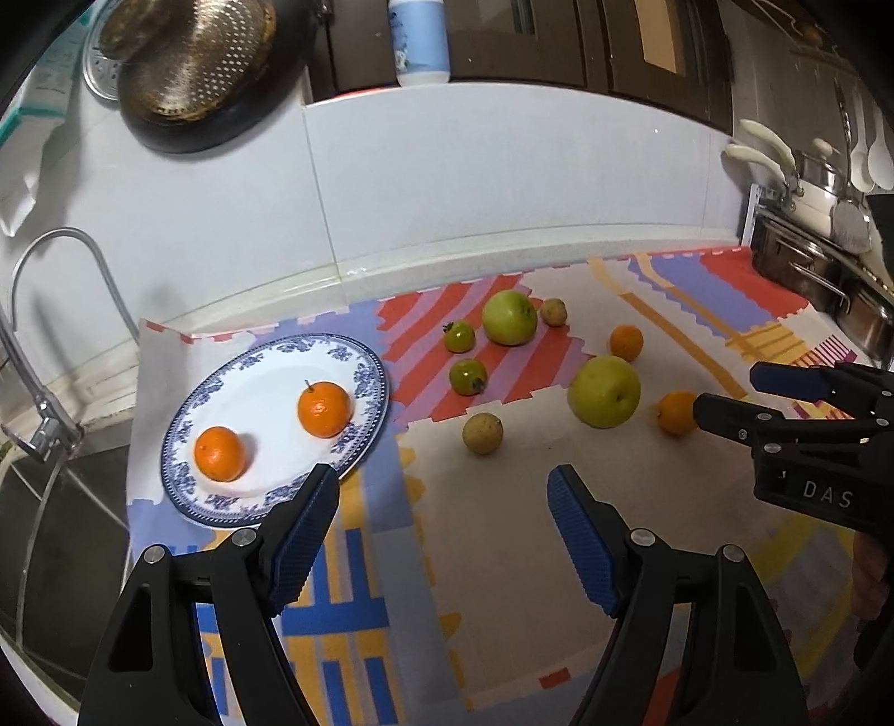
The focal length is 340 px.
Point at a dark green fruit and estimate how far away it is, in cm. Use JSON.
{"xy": [467, 374], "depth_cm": 25.2}
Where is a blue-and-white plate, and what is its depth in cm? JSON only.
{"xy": [250, 396], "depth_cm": 28.5}
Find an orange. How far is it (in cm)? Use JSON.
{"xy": [218, 452], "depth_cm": 20.0}
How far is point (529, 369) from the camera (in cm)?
27.9
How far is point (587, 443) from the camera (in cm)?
21.6
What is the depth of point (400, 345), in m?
0.33
